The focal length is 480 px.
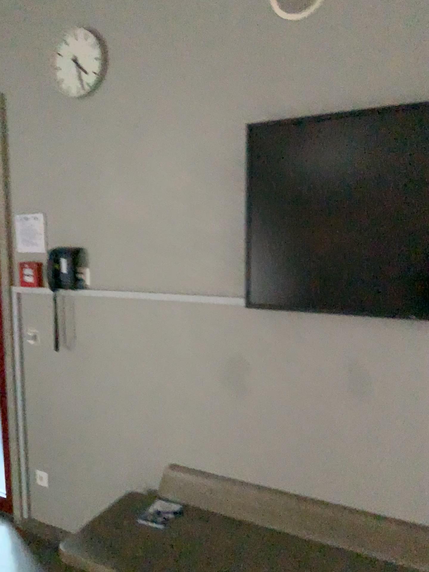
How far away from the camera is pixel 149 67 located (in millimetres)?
2156

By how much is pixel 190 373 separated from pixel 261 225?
0.78 m

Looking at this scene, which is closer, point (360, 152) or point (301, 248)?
point (360, 152)

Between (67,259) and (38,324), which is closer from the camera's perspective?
(67,259)

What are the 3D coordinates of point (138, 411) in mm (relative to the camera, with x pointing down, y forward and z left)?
(648, 2348, 370)

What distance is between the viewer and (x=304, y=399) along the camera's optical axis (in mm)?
1942

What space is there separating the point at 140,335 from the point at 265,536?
1.03 metres

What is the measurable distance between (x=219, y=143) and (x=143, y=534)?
167cm

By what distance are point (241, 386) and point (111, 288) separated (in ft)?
2.65

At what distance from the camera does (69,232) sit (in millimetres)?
2471

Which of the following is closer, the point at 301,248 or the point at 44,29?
the point at 301,248

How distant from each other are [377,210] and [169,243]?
0.94 m

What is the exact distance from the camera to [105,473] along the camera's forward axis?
8.13 ft

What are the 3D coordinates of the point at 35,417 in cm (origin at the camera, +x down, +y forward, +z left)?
(79, 271, 101)

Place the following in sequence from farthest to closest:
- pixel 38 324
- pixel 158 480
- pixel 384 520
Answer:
pixel 38 324, pixel 158 480, pixel 384 520

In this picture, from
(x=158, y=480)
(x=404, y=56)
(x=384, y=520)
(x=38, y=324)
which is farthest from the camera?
(x=38, y=324)

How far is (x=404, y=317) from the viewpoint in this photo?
66.3 inches

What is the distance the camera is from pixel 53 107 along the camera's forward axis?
8.05 ft

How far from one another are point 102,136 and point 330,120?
1130mm

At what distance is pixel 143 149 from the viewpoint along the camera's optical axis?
7.25 feet

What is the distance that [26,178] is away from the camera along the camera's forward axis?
2586mm

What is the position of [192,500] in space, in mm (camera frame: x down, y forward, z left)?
(1012, 2182, 98)

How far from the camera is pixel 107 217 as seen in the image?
2.34 meters
